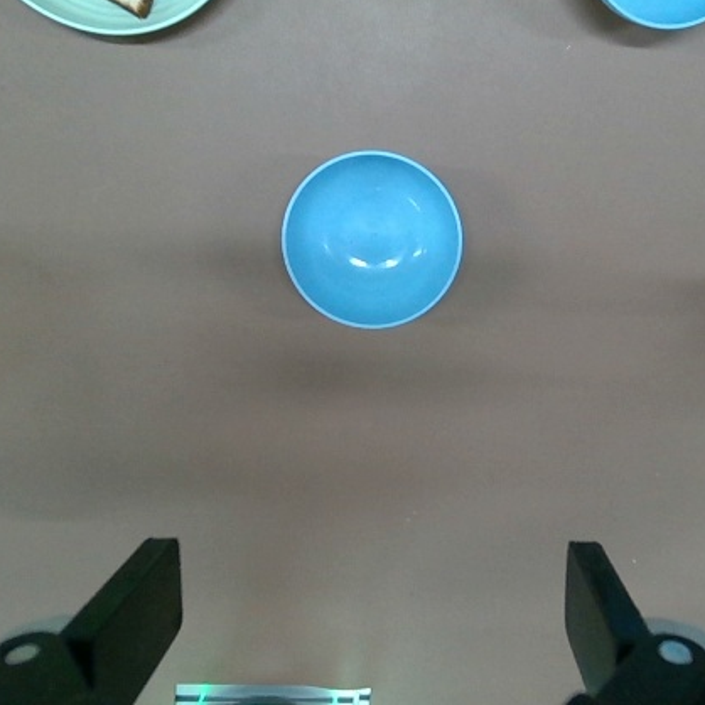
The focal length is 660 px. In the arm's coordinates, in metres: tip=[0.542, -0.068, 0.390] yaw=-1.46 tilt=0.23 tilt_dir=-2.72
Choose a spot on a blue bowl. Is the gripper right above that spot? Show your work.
Blue bowl: at (370, 225)
Where the gripper would land: (370, 242)
Error right in the image ≈ 0.000 m
Error up in the image ≈ 0.013 m
Image right, in the arm's axes = (cos(yaw), sin(yaw)) = (cos(-1.46), sin(-1.46)) = (0.111, -0.994)
Image up, in the arm's axes = (-sin(yaw), cos(yaw)) = (0.994, 0.111)
Move = error right * image right + error up * image up = 0.000 * (0.111, -0.994) + 0.013 * (0.994, 0.111) = (0.013, 0.001) m
Goal = tip + move = (0.542, -0.068) + (0.013, 0.001) = (0.555, -0.067) m
Length of the move = sqrt(0.013^2 + 0.001^2) = 0.013 m
Lined up (within 0.02 m)? 0.013 < 0.02, so yes
